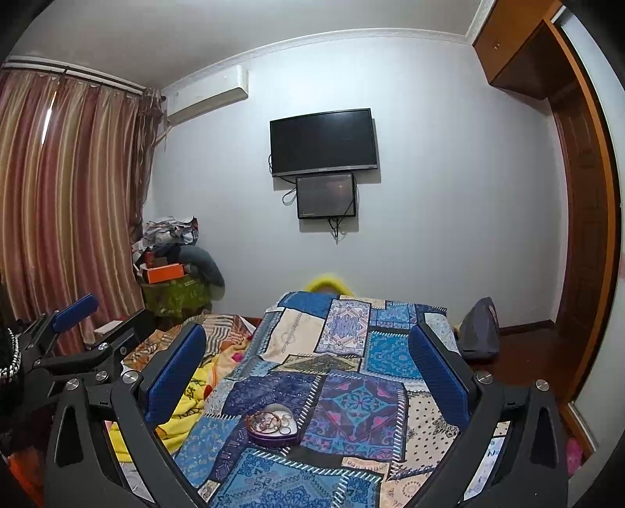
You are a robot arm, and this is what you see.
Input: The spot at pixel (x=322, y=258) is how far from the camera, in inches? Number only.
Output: 67.2
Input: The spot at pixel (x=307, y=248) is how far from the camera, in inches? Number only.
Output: 67.7
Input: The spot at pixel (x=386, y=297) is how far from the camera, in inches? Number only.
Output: 64.1
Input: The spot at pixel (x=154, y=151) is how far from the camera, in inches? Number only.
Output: 77.1
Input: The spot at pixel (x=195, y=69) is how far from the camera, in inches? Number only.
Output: 63.6
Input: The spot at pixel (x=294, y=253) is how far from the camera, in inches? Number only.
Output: 68.9
